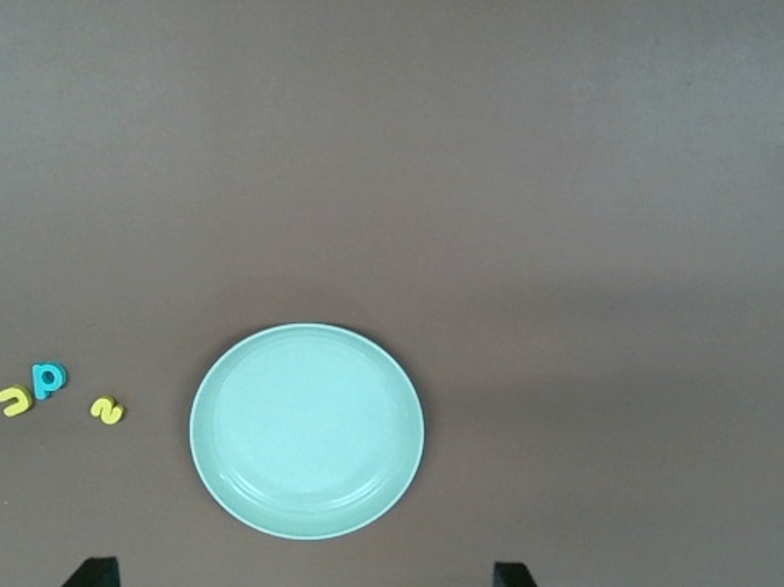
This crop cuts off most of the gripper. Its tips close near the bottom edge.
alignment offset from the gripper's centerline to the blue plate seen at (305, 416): left: 2.8 cm, then down: 4.7 cm
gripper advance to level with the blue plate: 38.9 cm
